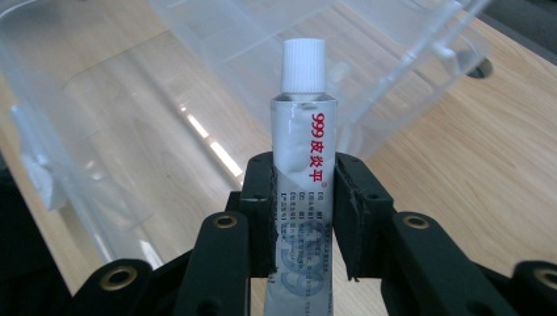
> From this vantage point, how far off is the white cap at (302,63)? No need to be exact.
9cm
